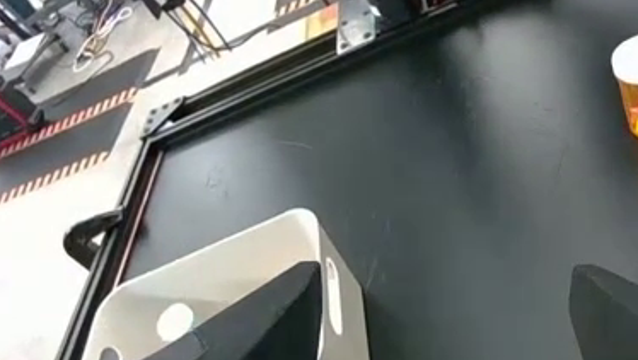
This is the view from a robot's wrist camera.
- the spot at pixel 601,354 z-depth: 86 millimeters
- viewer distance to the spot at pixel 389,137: 543 millimeters
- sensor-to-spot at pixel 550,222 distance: 386 millimeters
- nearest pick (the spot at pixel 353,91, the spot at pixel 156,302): The spot at pixel 156,302
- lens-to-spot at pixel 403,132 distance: 536 millimeters
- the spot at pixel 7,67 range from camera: 3851 millimeters
